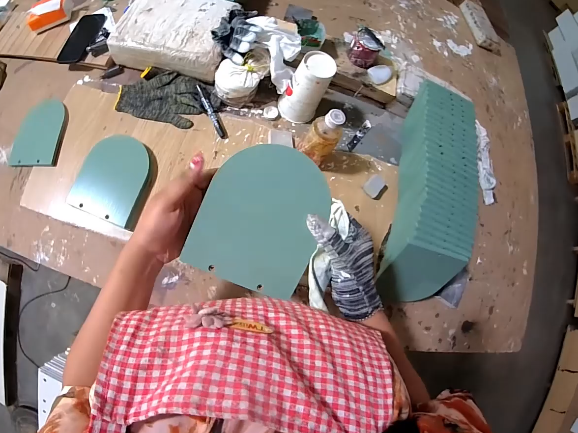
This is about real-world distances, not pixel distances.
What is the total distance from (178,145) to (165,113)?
0.083 meters

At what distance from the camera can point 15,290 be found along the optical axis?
1.088m

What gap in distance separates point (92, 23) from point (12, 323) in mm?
1589

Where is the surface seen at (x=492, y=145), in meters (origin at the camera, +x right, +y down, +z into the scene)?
(0.660, -0.227, 0.791)

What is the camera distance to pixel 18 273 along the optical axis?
1.108 meters

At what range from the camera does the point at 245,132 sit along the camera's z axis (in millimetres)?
612

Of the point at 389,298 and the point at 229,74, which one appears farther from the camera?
the point at 389,298

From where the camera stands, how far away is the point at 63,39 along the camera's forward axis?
513 millimetres

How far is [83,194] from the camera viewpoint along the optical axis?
483 mm

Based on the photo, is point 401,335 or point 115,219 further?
point 401,335

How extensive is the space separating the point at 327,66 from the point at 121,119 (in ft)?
1.437

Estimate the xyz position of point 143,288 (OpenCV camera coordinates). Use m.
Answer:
(-0.169, 0.085, 0.319)

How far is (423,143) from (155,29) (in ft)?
1.965

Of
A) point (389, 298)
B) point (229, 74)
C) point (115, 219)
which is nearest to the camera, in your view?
point (115, 219)

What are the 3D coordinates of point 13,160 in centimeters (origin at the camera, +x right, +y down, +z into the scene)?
(-62.9, -13.4, 46.9)

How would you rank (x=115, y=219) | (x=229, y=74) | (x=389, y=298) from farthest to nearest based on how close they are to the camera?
(x=389, y=298), (x=229, y=74), (x=115, y=219)

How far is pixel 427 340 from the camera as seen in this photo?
0.623 metres

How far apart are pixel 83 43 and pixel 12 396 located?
6.375 feet

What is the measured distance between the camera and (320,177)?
0.349 meters

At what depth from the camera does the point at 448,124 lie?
561 millimetres

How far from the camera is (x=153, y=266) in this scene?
32.2 centimetres

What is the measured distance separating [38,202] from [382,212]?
0.754 meters

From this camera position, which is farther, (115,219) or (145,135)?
(145,135)
